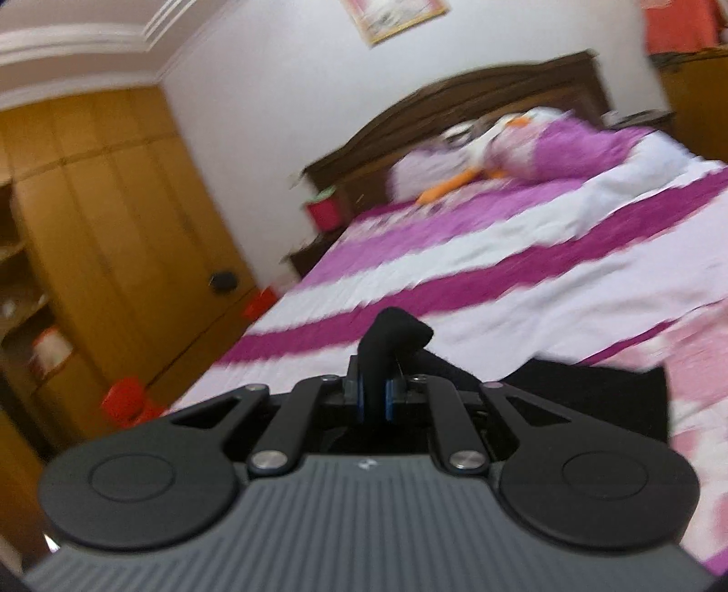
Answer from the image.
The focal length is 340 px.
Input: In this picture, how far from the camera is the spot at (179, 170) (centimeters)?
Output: That's 238.5 centimeters.
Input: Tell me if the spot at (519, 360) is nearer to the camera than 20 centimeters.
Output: nope
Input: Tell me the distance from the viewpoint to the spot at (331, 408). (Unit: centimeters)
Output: Looks like 8.9 centimeters.
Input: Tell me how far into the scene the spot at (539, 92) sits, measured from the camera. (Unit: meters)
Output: Somewhere near 1.630 meters.
